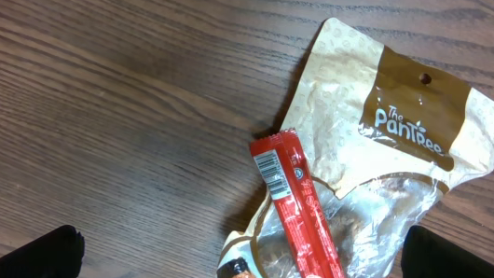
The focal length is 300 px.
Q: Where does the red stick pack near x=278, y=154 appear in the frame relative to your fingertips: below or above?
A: above
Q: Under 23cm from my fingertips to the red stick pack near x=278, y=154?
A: yes
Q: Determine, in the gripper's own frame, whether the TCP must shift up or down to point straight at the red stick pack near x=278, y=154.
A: down
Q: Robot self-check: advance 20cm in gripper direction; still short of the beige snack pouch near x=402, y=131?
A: no
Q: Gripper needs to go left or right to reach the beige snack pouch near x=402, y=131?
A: right
